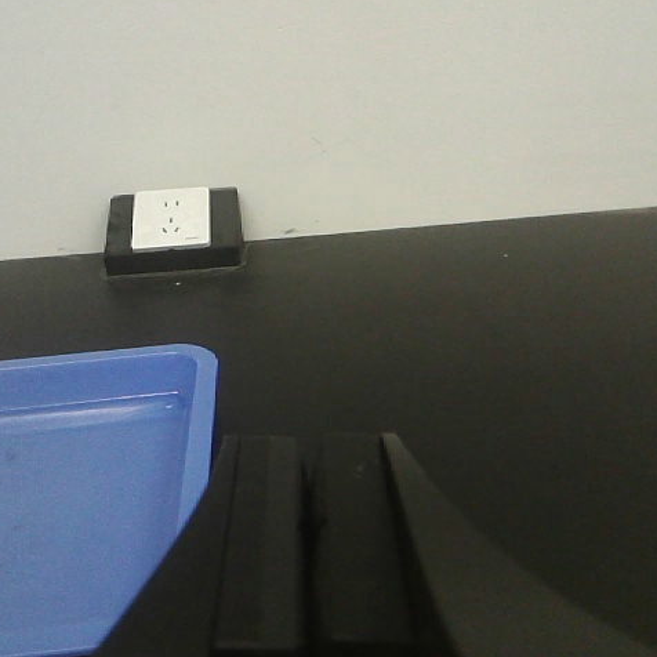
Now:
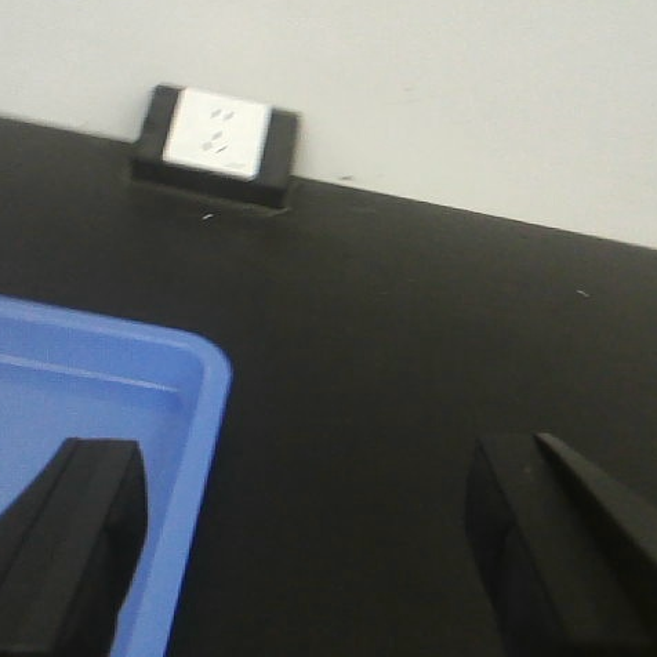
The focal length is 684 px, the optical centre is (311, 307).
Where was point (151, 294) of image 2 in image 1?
[142, 343]
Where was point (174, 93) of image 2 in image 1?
[127, 199]
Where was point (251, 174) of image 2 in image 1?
[207, 241]
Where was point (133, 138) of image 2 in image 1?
[102, 247]
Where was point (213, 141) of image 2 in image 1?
[169, 225]
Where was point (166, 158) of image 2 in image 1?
[133, 249]
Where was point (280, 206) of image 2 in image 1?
[238, 262]
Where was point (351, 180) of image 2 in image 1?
[293, 231]
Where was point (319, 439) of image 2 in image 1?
[304, 399]
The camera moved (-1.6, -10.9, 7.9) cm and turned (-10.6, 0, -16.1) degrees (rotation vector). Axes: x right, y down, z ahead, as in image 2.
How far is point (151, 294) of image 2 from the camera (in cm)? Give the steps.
In image 1: (142, 343)
Lens distortion: small
With the camera's turn undone = (142, 343) rotated by (10.6, 0, 16.1) degrees = (154, 168)
Disparity in y = 168 − 294 = -126 px
Pixels from centre = 168 − 307 = -139 px
Depth = (focal length × move down − pixels from centre × move ahead) / disparity = (684 × (-10.9) − (-139) × 7.9) / (-126) = (-7455.6 − (-1098.1)) / (-126) = -6357.5 / (-126) = 50.5 cm
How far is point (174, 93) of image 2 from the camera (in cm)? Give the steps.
In image 1: (127, 199)
Lens distortion: small
With the camera's turn undone = (127, 199) rotated by (10.6, 0, 16.1) degrees = (174, 15)
Disparity in y = 15 − 93 = -78 px
Pixels from centre = 15 − 307 = -292 px
Depth = (focal length × move down − pixels from centre × move ahead) / disparity = (684 × (-10.9) − (-292) × 7.9) / (-78) = (-7455.6 − (-2306.8)) / (-78) = -5148.8 / (-78) = 66.0 cm
